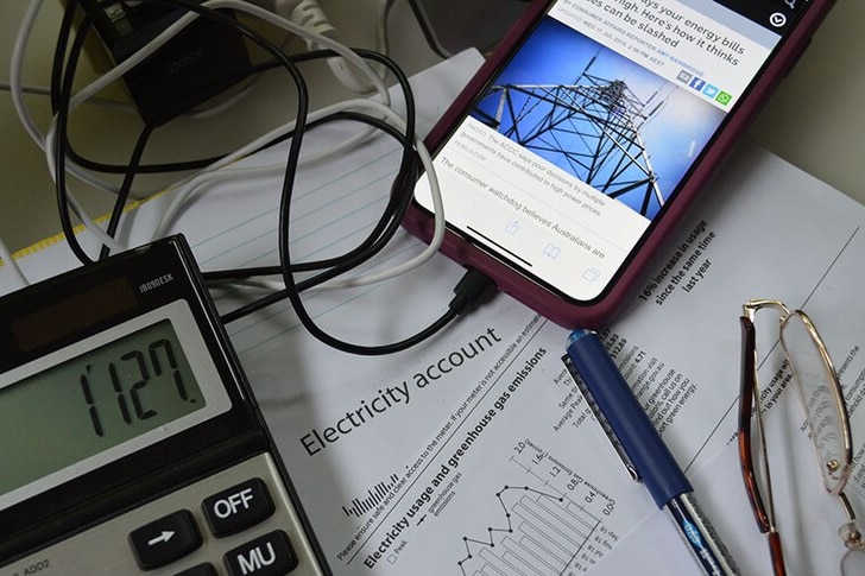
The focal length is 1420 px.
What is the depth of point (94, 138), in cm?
41.3
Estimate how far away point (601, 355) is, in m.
0.38
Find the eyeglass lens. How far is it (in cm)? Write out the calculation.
Location: (819, 398)
Endpoints: (795, 315), (843, 488)
Apparent span = √((843 − 795)² + (488 − 315)²) = 180 px
Real span ≈ 4.8 cm
Distance = focal length × real span ÷ apparent span = 1420 × 4.8 ÷ 180 = 37.9 cm
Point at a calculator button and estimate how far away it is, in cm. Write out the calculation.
Location: (165, 539)
Endpoints: (136, 554), (195, 525)
Apparent span = √((195 − 136)² + (554 − 525)²) = 66 px
Real span ≈ 1.6 cm
Distance = focal length × real span ÷ apparent span = 1420 × 1.6 ÷ 66 = 34.4 cm
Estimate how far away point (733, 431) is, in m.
0.38
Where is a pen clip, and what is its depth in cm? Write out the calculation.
Location: (601, 418)
Endpoints: (563, 356), (638, 481)
Apparent span = √((638 − 563)² + (481 − 356)²) = 146 px
Real span ≈ 3.8 cm
Distance = focal length × real span ÷ apparent span = 1420 × 3.8 ÷ 146 = 37.0 cm
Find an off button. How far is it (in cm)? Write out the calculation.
Location: (238, 507)
Endpoints: (207, 521), (269, 493)
Apparent span = √((269 − 207)² + (521 − 493)²) = 68 px
Real span ≈ 1.6 cm
Distance = focal length × real span ÷ apparent span = 1420 × 1.6 ÷ 68 = 33.4 cm
